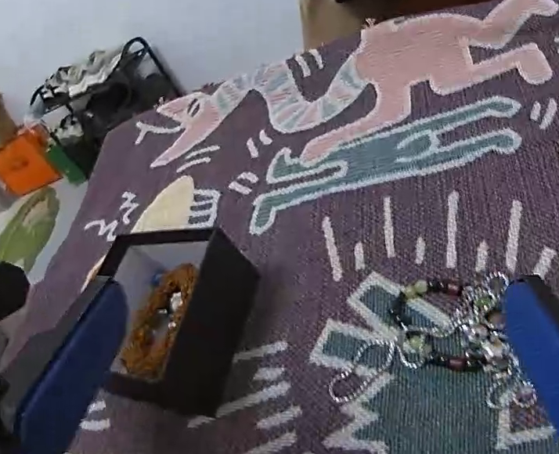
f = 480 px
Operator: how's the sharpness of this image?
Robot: It's a bit soft and grainy, but the main objects are still recognizable.
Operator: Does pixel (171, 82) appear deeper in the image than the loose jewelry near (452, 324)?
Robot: yes
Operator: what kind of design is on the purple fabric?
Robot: cartoon-like figures with white outlines
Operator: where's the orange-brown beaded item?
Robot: inside the open dark box
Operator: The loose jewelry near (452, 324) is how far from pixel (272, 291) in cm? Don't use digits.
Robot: thirteen centimetres
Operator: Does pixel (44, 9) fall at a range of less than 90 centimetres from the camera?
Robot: no
